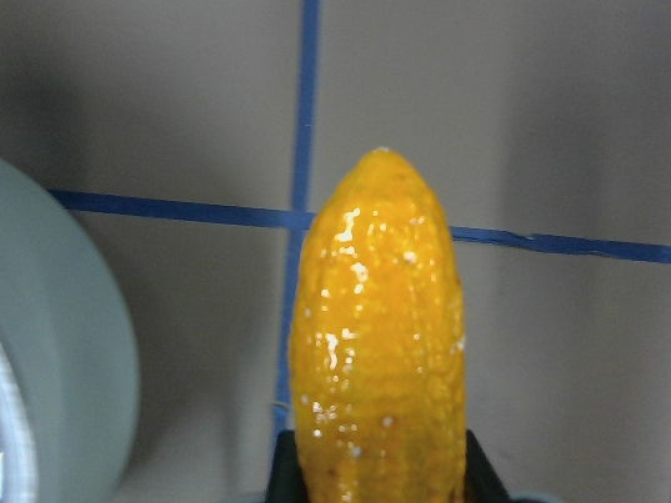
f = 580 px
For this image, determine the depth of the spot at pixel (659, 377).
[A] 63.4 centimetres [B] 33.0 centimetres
[B] 33.0 centimetres
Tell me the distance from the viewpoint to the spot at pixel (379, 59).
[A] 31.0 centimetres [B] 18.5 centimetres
[A] 31.0 centimetres
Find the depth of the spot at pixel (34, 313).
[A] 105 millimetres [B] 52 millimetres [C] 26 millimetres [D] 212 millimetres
[D] 212 millimetres
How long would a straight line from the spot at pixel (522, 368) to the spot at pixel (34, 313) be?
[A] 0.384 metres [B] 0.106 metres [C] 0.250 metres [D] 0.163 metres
[C] 0.250 metres
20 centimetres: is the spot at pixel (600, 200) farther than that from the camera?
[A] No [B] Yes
[B] Yes
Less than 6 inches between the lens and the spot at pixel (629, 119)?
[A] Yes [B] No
[B] No
